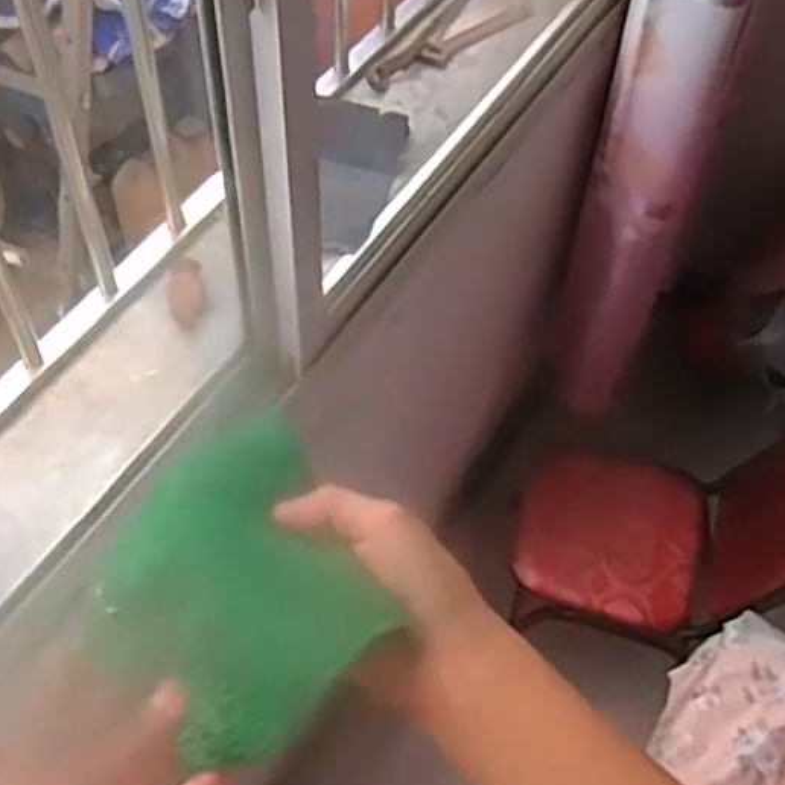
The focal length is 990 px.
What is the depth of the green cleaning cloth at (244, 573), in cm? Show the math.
Edge pixels: (87, 642), (308, 464)
Actual size: about 12.2 cm
Size in pixels = sqrt((308 - 87)^2 + (642 - 464)^2) = 284 px
Distance = focal length * actual size / size in pixels = 990 * 12.2 / 284 = 42.5 cm
